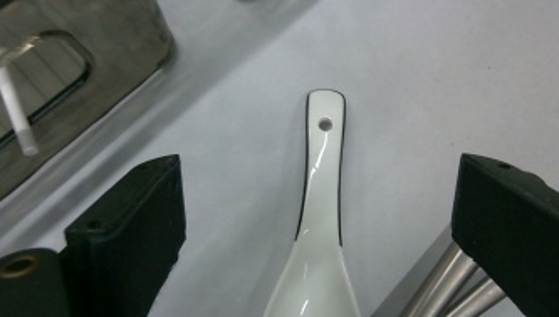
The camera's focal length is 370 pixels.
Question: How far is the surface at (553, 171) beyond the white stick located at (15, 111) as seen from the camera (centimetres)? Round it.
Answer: 4

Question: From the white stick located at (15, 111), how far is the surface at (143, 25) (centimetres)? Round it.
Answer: 5

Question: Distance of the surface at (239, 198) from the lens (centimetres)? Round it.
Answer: 16

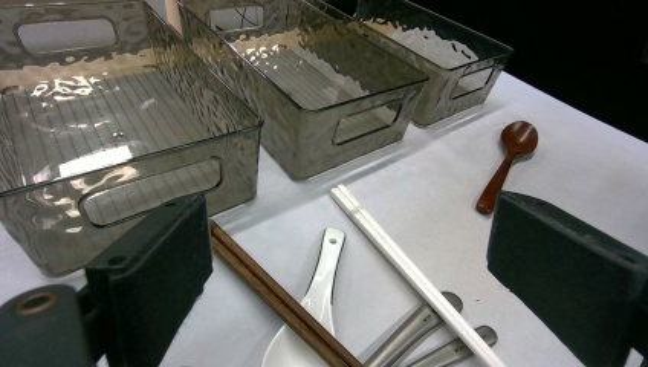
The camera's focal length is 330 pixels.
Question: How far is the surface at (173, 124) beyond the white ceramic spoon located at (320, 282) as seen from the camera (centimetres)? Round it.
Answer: 11

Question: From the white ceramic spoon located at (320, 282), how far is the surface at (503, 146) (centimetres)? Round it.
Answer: 31

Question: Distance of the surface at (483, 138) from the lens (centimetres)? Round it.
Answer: 41

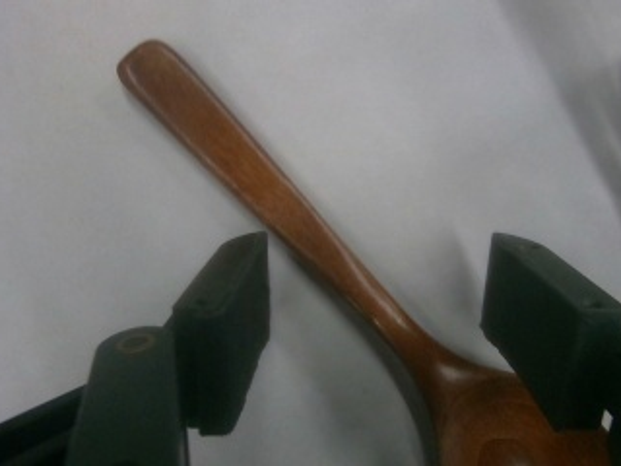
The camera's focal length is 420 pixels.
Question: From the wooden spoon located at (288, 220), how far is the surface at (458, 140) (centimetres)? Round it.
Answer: 5

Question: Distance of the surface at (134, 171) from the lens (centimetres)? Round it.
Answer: 12

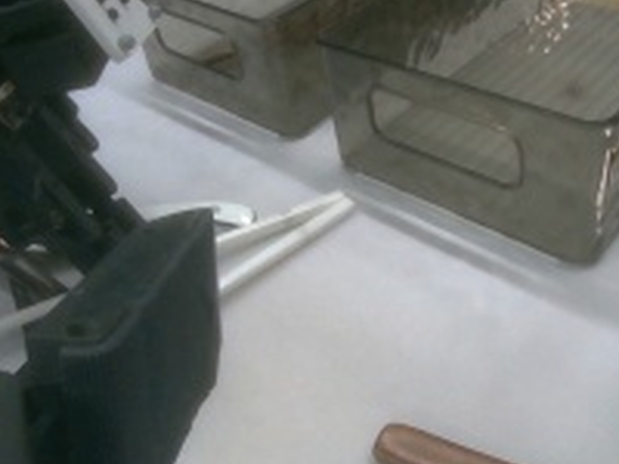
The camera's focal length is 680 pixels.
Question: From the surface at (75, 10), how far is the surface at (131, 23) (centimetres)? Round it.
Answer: 2

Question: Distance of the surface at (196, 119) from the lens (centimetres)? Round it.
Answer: 44

